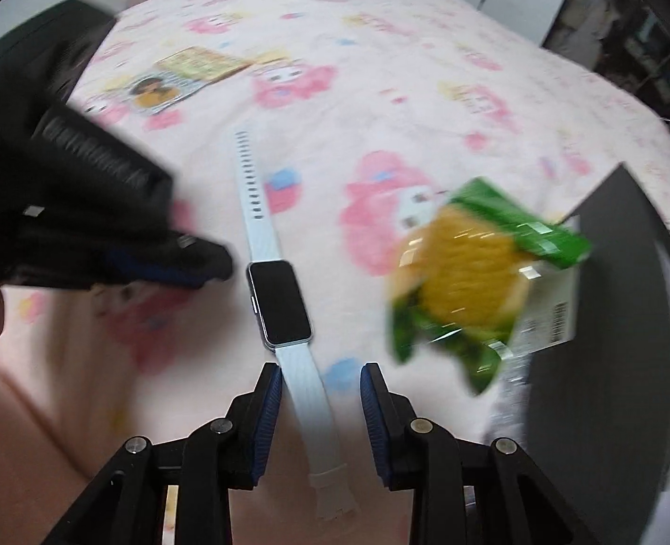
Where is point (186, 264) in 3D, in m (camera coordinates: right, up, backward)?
(-0.053, 0.004, -0.094)

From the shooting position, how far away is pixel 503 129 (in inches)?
8.99

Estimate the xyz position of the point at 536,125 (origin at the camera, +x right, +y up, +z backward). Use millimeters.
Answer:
(243, 182, -255)

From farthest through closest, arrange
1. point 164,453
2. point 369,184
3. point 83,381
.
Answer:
point 369,184, point 83,381, point 164,453

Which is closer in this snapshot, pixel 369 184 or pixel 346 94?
pixel 369 184

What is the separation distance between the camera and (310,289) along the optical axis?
13.9 cm

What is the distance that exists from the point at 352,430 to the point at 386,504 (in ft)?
0.14

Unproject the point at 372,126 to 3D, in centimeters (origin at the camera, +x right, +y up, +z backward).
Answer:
(2.8, 10.7, -19.3)

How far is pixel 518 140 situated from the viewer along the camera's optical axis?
0.23 meters

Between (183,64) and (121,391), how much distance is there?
0.29m

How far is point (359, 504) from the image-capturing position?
0.10 m

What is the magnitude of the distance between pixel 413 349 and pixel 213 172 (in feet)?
0.49

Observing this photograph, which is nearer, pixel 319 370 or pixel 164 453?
pixel 164 453

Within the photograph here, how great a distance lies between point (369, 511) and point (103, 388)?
144 mm

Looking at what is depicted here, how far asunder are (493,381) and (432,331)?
46 millimetres

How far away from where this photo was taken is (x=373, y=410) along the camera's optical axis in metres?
0.09

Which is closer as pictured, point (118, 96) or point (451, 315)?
point (451, 315)

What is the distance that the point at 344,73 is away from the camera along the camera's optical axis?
0.22 meters

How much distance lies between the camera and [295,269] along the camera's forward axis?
0.465 ft

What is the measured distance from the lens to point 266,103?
191 mm

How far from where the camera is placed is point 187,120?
176 mm

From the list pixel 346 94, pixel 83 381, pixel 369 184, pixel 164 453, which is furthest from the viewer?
pixel 346 94

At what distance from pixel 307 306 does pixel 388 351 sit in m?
0.04
